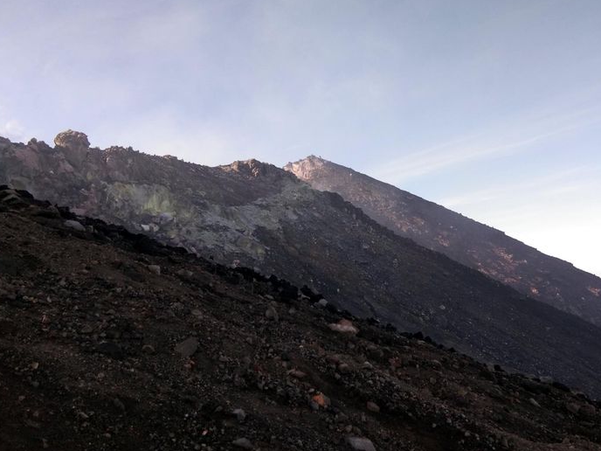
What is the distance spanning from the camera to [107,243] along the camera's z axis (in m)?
9.77

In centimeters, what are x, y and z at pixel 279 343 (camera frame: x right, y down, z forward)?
(-37, 211, 769)

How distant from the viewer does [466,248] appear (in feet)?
172

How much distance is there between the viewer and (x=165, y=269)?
9769 mm

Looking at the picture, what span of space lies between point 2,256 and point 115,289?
174 cm

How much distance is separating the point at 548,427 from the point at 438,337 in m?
16.5

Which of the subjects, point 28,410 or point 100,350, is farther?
point 100,350

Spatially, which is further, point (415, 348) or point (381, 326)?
point (381, 326)

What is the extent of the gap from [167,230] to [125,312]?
19.4 metres

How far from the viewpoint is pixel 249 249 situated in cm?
2597

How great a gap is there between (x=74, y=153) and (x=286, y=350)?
27.5m

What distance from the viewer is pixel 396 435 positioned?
5.93 metres

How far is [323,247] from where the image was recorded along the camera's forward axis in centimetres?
3027

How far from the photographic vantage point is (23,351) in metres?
5.11

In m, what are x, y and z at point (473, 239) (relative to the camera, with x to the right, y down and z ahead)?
(23.09, 1.84, 55.96)

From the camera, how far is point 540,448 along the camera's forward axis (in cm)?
611

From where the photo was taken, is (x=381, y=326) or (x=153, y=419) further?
(x=381, y=326)

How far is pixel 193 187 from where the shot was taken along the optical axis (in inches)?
1266

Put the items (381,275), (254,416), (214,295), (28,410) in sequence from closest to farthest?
(28,410), (254,416), (214,295), (381,275)

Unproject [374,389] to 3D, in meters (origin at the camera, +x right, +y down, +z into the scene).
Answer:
(1.20, 2.65, 6.82)

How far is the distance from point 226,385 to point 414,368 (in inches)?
159

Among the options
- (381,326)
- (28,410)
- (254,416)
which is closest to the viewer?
(28,410)

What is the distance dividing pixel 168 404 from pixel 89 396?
2.77ft
